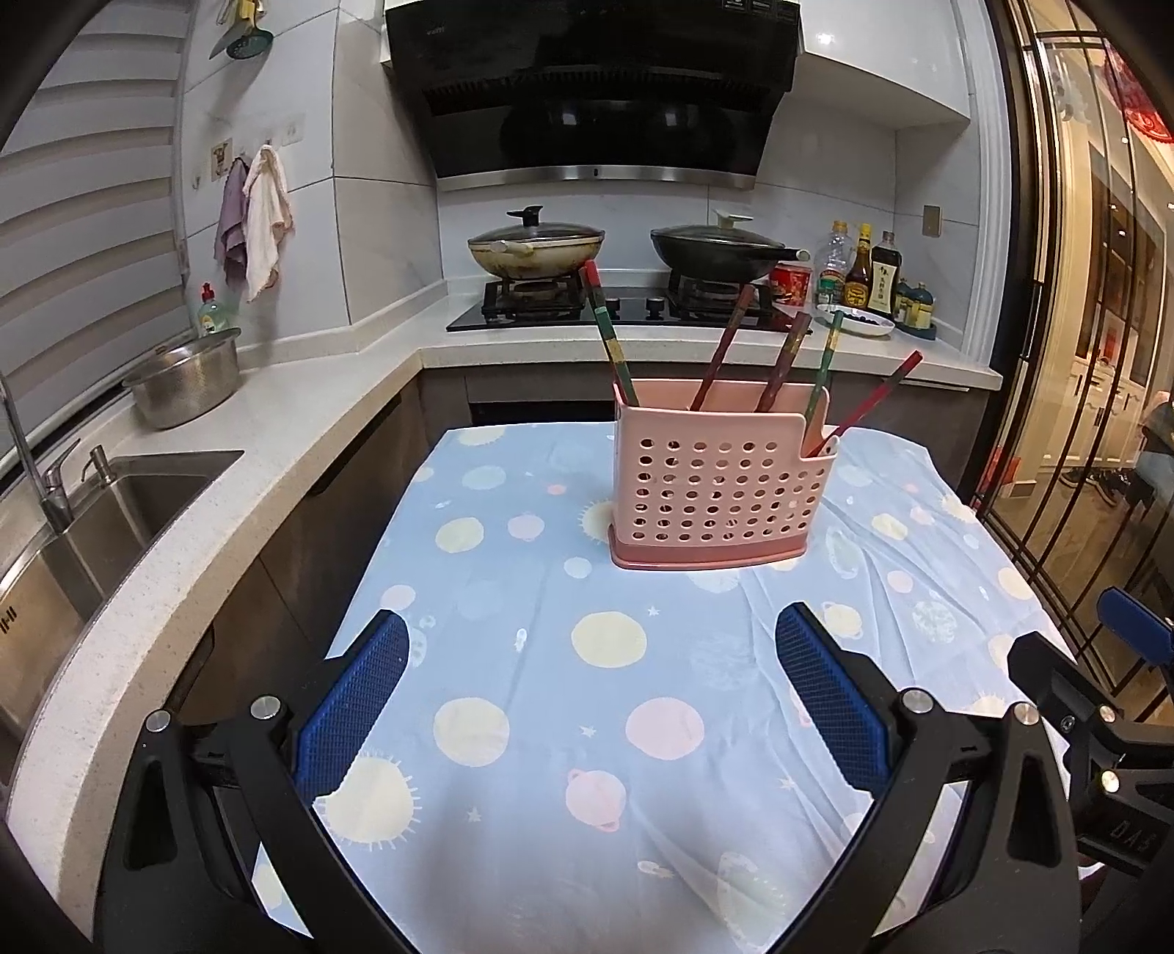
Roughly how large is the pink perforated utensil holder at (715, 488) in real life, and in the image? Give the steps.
Actual span ≈ 15.8 cm
Opposite edges: (719, 568), (725, 381)
Span in pixels = √((725 − 719)² + (568 − 381)²) = 187 px
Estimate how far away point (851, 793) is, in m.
0.19
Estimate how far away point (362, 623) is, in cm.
31.4
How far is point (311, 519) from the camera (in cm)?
46.2
